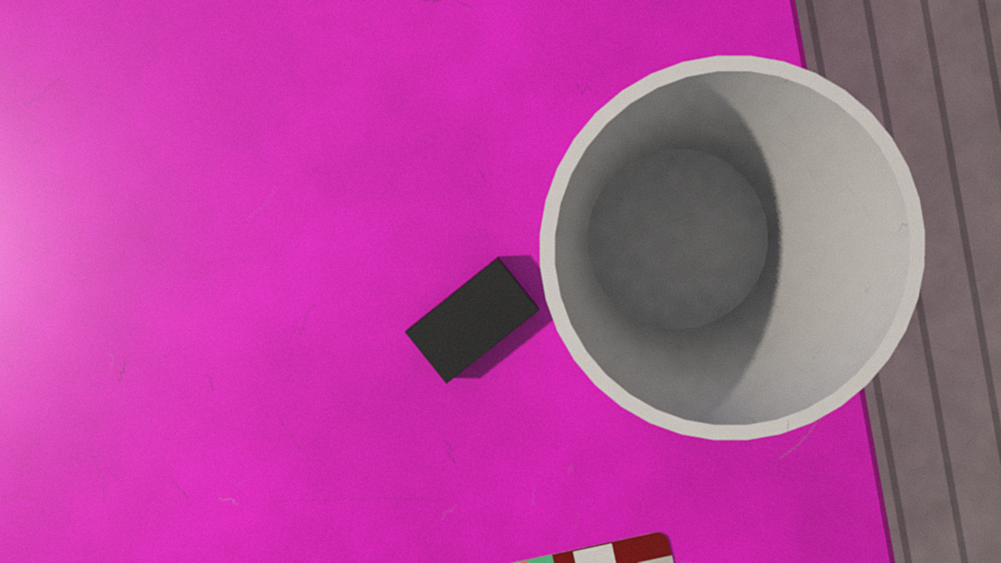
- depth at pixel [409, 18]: 0.346 metres
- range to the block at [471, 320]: 0.338 metres
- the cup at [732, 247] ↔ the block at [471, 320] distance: 0.072 metres
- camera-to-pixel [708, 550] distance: 0.353 metres
